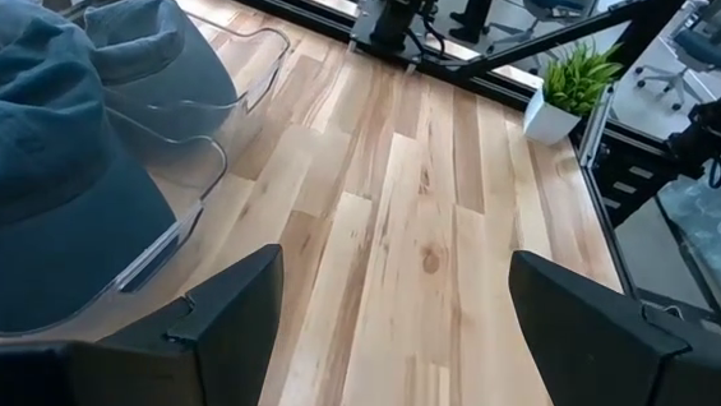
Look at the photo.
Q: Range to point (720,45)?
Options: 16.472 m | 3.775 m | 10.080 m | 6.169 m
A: 3.775 m
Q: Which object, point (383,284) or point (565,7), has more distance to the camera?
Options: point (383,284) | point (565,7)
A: point (565,7)
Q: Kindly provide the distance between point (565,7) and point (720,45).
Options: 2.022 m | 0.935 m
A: 2.022 m
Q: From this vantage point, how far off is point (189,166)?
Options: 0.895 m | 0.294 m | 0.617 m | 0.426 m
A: 0.426 m
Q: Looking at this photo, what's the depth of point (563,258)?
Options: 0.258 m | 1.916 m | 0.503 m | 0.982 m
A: 0.503 m
